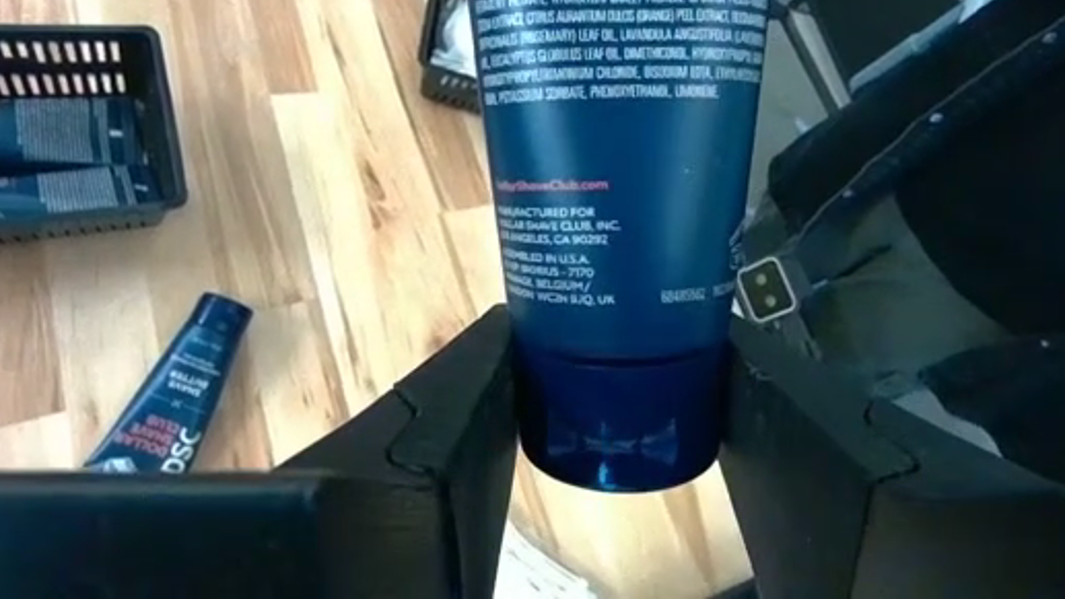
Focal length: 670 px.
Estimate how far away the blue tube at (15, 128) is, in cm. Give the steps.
Physical span ≈ 3.6 cm
Edges: (15, 98), (16, 164)
Span in the image = √((16 − 15)² + (164 − 98)²) = 66 px
Depth = focal length × physical span ÷ span in the image = 670 × 3.6 ÷ 66 = 36.5 cm
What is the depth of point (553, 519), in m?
0.413
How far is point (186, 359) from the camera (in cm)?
34.3
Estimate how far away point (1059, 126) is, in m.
0.550
